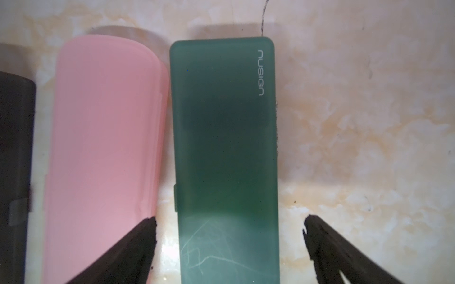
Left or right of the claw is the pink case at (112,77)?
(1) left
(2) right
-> 1
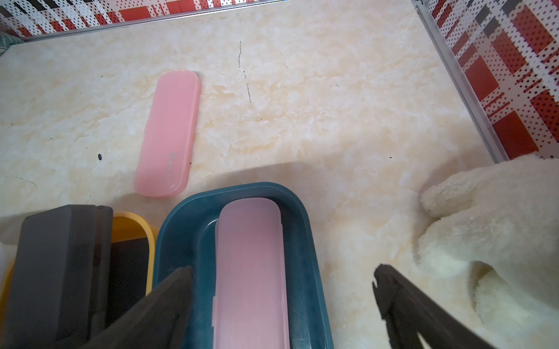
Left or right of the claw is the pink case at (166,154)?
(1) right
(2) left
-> 2
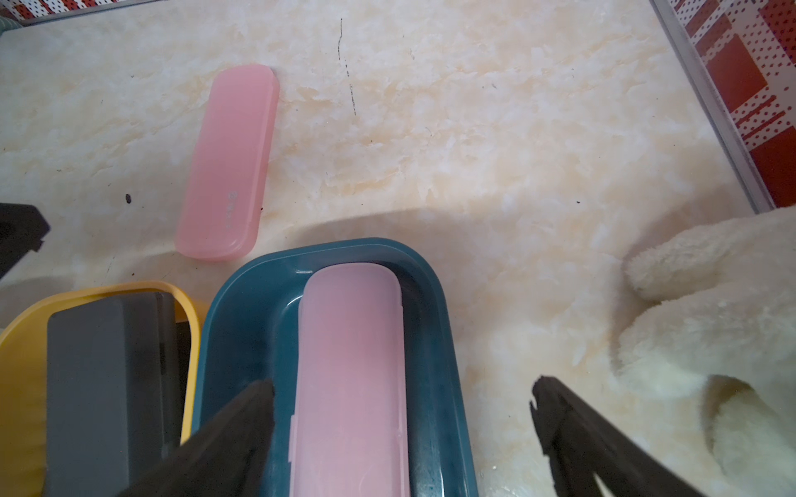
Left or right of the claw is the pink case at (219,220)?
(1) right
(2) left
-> 2
